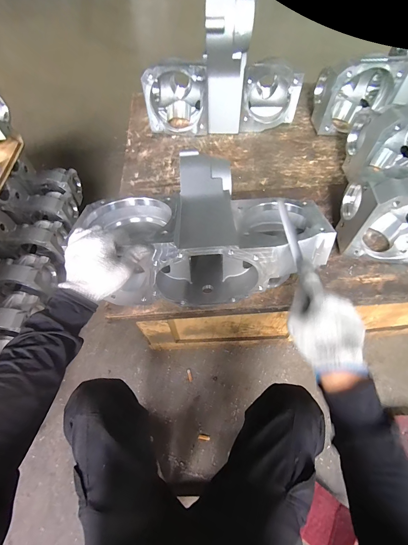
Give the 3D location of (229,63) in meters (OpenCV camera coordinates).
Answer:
(0.066, -0.532, 0.731)

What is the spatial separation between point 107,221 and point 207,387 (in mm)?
691

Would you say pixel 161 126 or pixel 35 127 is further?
pixel 35 127

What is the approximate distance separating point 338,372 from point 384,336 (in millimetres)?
900

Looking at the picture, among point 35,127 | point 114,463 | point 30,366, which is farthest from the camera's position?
point 35,127

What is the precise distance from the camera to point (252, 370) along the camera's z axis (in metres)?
0.960

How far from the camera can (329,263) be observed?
615mm

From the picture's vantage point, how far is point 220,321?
0.829m

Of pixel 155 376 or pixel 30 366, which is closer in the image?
pixel 30 366

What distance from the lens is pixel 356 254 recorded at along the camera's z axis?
588 millimetres

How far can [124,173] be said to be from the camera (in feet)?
2.677

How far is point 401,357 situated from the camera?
980 millimetres

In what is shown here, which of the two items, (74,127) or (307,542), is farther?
(74,127)

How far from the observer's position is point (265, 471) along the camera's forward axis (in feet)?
1.429

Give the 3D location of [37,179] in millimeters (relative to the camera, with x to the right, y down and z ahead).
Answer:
(-723, -392, 1166)

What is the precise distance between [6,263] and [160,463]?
887 mm

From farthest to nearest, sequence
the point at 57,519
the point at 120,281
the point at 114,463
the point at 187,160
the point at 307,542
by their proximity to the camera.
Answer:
the point at 57,519 → the point at 307,542 → the point at 187,160 → the point at 114,463 → the point at 120,281

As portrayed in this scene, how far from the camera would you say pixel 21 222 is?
103.9cm

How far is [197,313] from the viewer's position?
57.2 cm

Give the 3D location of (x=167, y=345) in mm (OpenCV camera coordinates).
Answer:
(-141, 289, 972)

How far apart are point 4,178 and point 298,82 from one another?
909 millimetres

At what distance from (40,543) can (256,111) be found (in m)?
1.510

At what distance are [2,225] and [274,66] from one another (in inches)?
39.78
